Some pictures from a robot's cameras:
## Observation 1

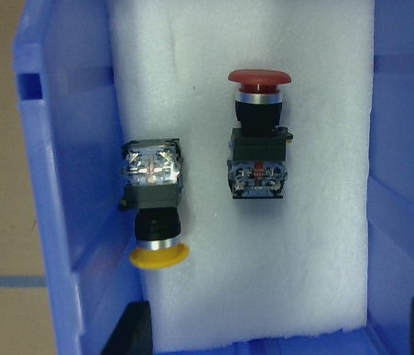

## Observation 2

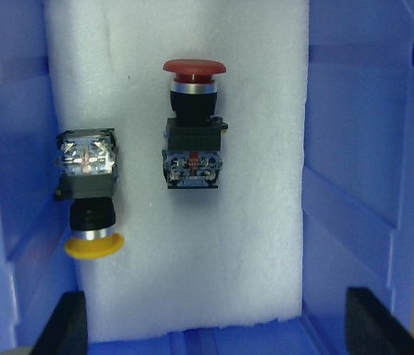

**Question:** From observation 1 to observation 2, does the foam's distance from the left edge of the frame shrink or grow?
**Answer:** shrink

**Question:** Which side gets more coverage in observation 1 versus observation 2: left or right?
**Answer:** left

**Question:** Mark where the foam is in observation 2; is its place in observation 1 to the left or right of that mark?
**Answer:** right

